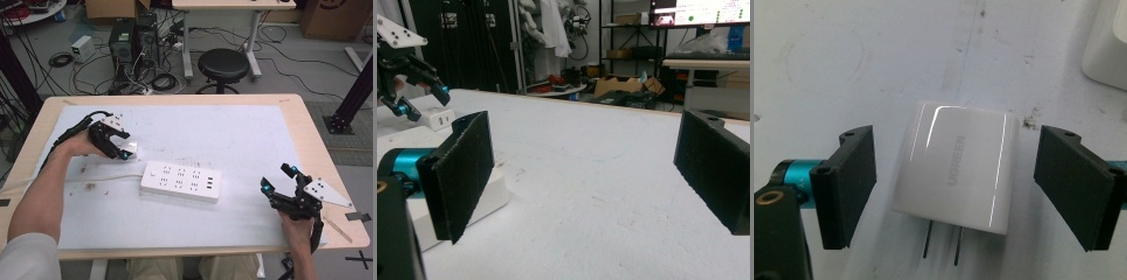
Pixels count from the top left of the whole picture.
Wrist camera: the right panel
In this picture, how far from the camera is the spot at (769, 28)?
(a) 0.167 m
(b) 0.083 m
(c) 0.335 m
a
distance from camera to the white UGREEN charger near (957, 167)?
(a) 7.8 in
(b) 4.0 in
b
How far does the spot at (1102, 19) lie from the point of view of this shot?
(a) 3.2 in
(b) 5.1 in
b
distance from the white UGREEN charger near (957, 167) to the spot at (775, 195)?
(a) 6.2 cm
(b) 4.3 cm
a
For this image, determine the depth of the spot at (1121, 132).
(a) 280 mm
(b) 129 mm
b
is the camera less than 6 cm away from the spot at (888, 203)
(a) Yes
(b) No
b
